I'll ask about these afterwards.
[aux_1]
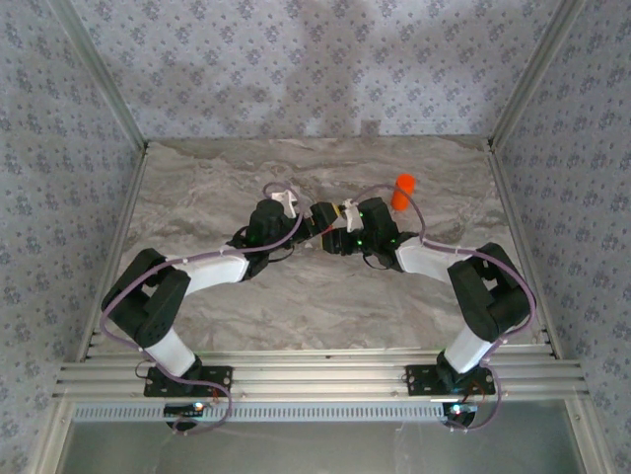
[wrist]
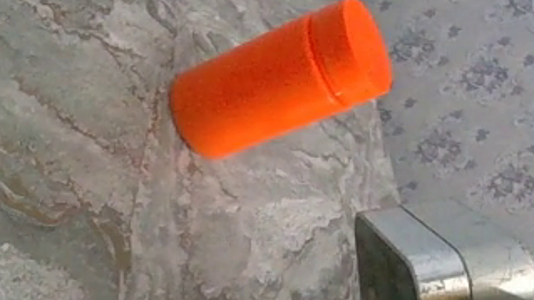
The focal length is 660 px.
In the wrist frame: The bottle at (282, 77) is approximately fifty-one millimetres in width.
